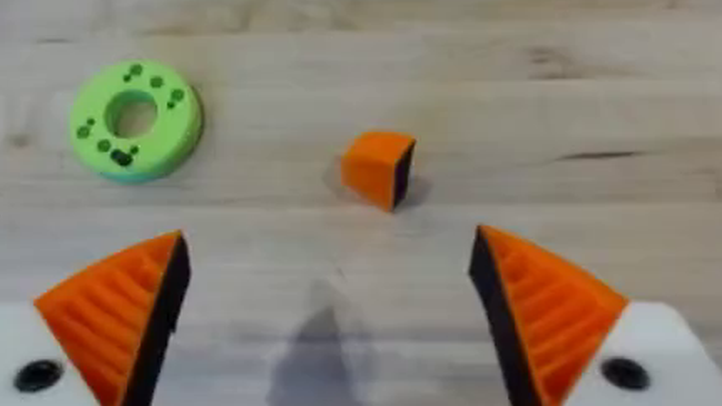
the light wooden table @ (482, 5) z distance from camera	458 millimetres
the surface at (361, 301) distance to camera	392 millimetres
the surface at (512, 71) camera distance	442 millimetres
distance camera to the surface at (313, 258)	401 millimetres
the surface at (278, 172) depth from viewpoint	419 millimetres
